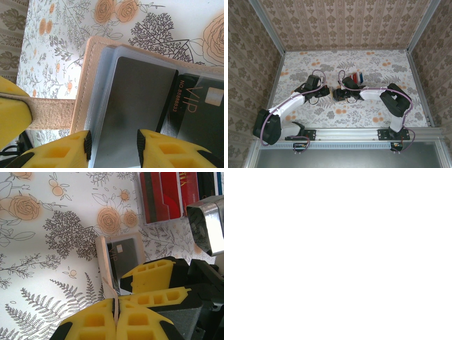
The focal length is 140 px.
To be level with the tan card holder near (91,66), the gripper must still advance 0.6 centimetres.
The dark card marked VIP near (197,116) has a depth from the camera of 9.4 centimetres.
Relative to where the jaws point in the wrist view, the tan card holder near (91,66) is 4.8 centimetres up.
